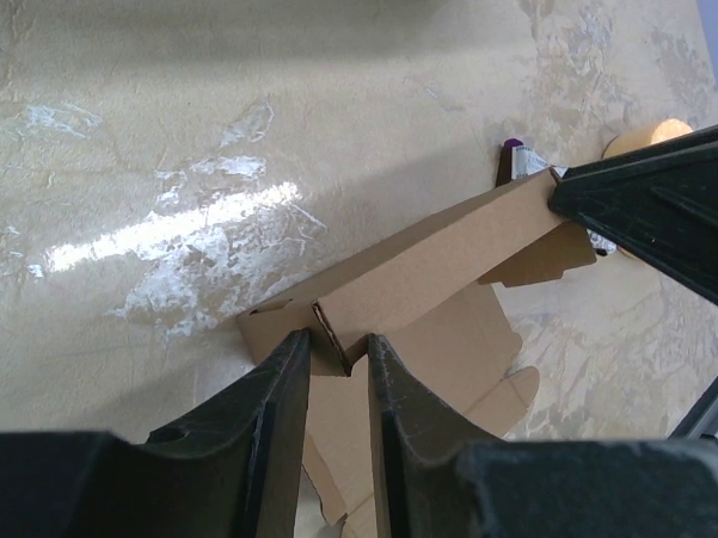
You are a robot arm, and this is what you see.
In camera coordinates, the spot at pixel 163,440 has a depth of 69 millimetres.
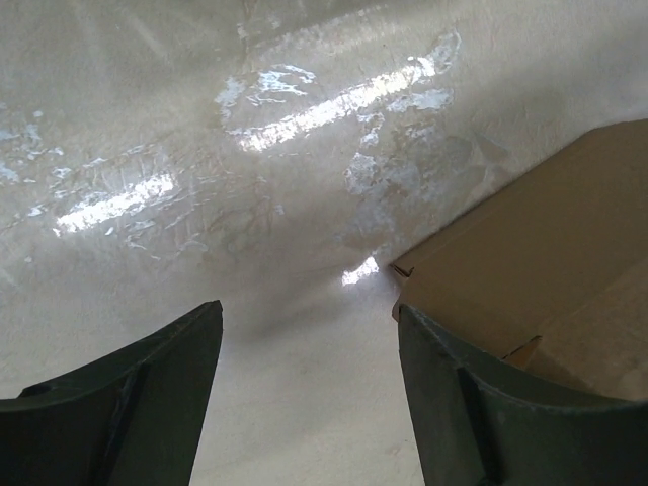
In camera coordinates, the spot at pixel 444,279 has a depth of 168 millimetres.
